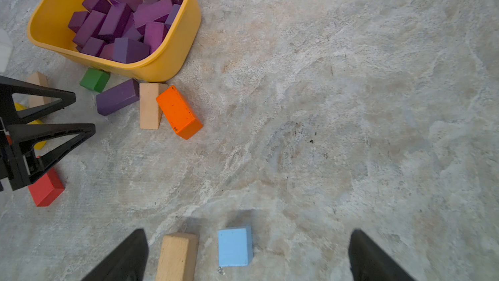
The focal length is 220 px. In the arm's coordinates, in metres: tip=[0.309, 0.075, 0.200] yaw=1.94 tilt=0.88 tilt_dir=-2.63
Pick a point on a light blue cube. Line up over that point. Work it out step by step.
Light blue cube: pixel (235, 246)
Spot straight below the gripper: (280, 225)
Error right in the picture ≈ -0.048 m
Error up in the picture ≈ -0.018 m
Picture right, in the arm's axes = (cos(yaw), sin(yaw)) = (cos(1.94), sin(1.94)) = (-0.361, 0.933)
Picture up, in the arm's axes = (-sin(yaw), cos(yaw)) = (-0.933, -0.361)
Move = error right × picture right + error up × picture up = -0.048 × (-0.361, 0.933) + (-0.018) × (-0.933, -0.361) = (0.034, -0.038) m
Goal = tip + move = (0.309, 0.075) + (0.034, -0.038) = (0.343, 0.037) m
Distance to move = √(0.034² + (-0.038)²) = 0.051 m
Already lined up (within 0.02 m)? 0.051 ≥ 0.02, so no
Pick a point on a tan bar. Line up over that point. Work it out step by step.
Tan bar: pixel (174, 270)
Spot straight below the gripper: (280, 225)
Error right in the picture ≈ -0.113 m
Error up in the picture ≈ -0.041 m
Picture right, in the arm's axes = (cos(yaw), sin(yaw)) = (cos(1.94), sin(1.94)) = (-0.361, 0.933)
Picture up, in the arm's axes = (-sin(yaw), cos(yaw)) = (-0.933, -0.361)
Move = error right × picture right + error up × picture up = -0.113 × (-0.361, 0.933) + (-0.041) × (-0.933, -0.361) = (0.079, -0.091) m
Goal = tip + move = (0.309, 0.075) + (0.079, -0.091) = (0.388, -0.016) m
Distance to move = √(0.079² + (-0.091)²) = 0.121 m
Already lined up (within 0.02 m)? 0.121 ≥ 0.02, so no
